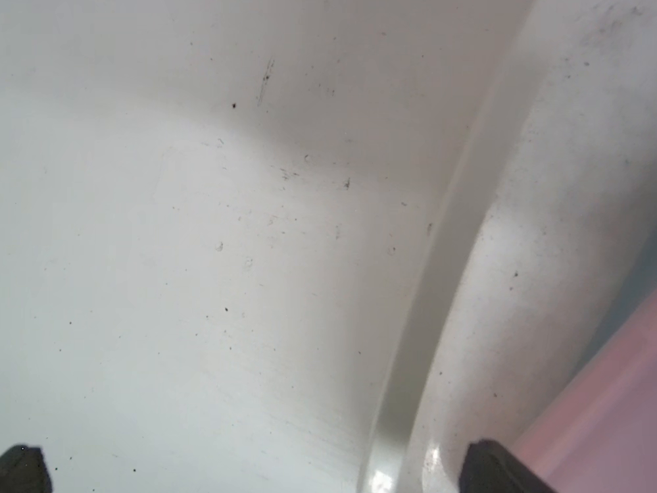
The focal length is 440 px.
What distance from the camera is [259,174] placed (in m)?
0.18

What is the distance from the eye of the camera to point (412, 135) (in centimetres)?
17.5

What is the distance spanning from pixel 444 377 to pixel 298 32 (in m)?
0.14

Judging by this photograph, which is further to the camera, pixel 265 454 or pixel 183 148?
pixel 265 454

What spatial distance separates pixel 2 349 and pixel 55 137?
10.7cm

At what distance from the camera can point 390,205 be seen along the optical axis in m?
0.18

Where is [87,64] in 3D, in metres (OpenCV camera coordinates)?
(-0.109, -0.077, 0.180)

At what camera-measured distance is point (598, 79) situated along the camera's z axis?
168 mm

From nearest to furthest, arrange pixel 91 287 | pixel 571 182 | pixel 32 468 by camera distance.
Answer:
pixel 32 468
pixel 571 182
pixel 91 287

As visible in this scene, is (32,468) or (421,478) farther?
(421,478)

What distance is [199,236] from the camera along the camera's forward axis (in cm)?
18.9

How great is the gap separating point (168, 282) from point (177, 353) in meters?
0.03

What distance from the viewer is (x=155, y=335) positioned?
19.8 centimetres

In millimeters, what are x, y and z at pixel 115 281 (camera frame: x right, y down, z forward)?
(-100, 15, 195)

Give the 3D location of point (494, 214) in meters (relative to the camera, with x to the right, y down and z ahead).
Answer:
(0.061, -0.012, 0.179)

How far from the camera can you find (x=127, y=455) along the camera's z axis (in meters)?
0.21

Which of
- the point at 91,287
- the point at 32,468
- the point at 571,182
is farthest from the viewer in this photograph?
the point at 91,287

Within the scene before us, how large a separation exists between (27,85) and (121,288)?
0.10m

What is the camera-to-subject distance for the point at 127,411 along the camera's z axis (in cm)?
20.6

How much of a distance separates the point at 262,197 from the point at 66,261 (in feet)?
0.33

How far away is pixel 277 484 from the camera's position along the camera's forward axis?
20.5cm

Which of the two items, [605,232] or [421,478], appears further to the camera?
[421,478]

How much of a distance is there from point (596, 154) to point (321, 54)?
0.10 meters
